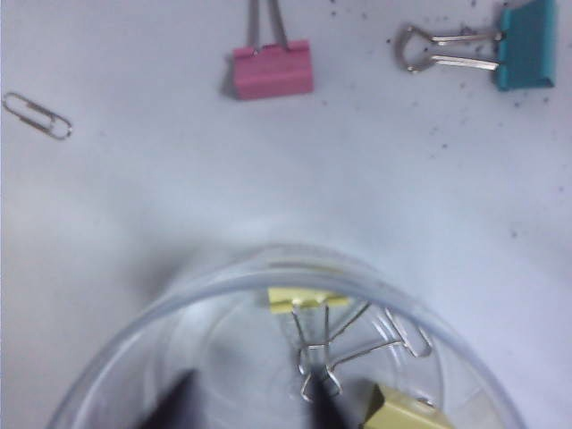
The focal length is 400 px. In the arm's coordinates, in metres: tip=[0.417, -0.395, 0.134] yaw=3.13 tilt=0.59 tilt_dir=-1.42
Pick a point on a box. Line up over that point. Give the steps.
Box: pixel (224, 296)
Going straight down, the gripper lands at: (278, 337)
Gap right in the picture ~ -0.018 m
Gap up in the picture ~ 0.013 m
Picture right, in the arm's axes = (cos(yaw), sin(yaw)) = (cos(3.13), sin(3.13)) = (-1.000, 0.012)
Picture up, in the arm's axes = (-sin(yaw), cos(yaw)) = (-0.012, -1.000)
Move = gap right * picture right + gap up * picture up = -0.018 * (-1.000, 0.012) + 0.013 * (-0.012, -1.000) = (0.018, -0.013) m
Target = tip + move = (0.417, -0.395) + (0.018, -0.013) = (0.435, -0.408) m
Distance to move = sqrt(0.018**2 + (-0.013)**2) = 0.022 m
Lined up before the move (within 0.02 m)? 0.022 >= 0.02, so no
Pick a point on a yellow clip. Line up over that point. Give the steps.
Yellow clip: pixel (307, 301)
Going straight down, the gripper lands at: (278, 337)
Gap right in the picture ~ 0.010 m
Gap up in the picture ~ 0.013 m
Picture right, in the arm's axes = (cos(yaw), sin(yaw)) = (cos(3.13), sin(3.13)) = (-1.000, 0.012)
Picture up, in the arm's axes = (-sin(yaw), cos(yaw)) = (-0.012, -1.000)
Move = gap right * picture right + gap up * picture up = 0.010 * (-1.000, 0.012) + 0.013 * (-0.012, -1.000) = (-0.010, -0.013) m
Target = tip + move = (0.417, -0.395) + (-0.010, -0.013) = (0.407, -0.408) m
Distance to move = sqrt((-0.010)**2 + (-0.013)**2) = 0.016 m
Lined up before the move (within 0.02 m)? 0.016 < 0.02, so yes
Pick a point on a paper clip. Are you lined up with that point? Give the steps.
Paper clip: pixel (37, 116)
Going straight down, the gripper lands at: (278, 337)
Gap right in the picture ~ -0.086 m
Gap up in the picture ~ 0.074 m
Picture right, in the arm's axes = (cos(yaw), sin(yaw)) = (cos(3.13), sin(3.13)) = (-1.000, 0.012)
Picture up, in the arm's axes = (-sin(yaw), cos(yaw)) = (-0.012, -1.000)
Move = gap right * picture right + gap up * picture up = -0.086 * (-1.000, 0.012) + 0.074 * (-0.012, -1.000) = (0.085, -0.075) m
Target = tip + move = (0.417, -0.395) + (0.085, -0.075) = (0.502, -0.470) m
Distance to move = sqrt(0.085**2 + (-0.075)**2) = 0.113 m
Lined up (within 0.02 m)? 0.113 >= 0.02, so no
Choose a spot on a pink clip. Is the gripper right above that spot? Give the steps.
Pink clip: pixel (272, 72)
Going straight down, the gripper lands at: (278, 337)
Gap right in the picture ~ -0.002 m
Gap up in the picture ~ 0.085 m
Picture right, in the arm's axes = (cos(yaw), sin(yaw)) = (cos(3.13), sin(3.13)) = (-1.000, 0.012)
Picture up, in the arm's axes = (-sin(yaw), cos(yaw)) = (-0.012, -1.000)
Move = gap right * picture right + gap up * picture up = -0.002 * (-1.000, 0.012) + 0.085 * (-0.012, -1.000) = (0.001, -0.085) m
Target = tip + move = (0.417, -0.395) + (0.001, -0.085) = (0.418, -0.480) m
Distance to move = sqrt(0.001**2 + (-0.085)**2) = 0.085 m
Lined up (within 0.02 m)? 0.085 >= 0.02, so no
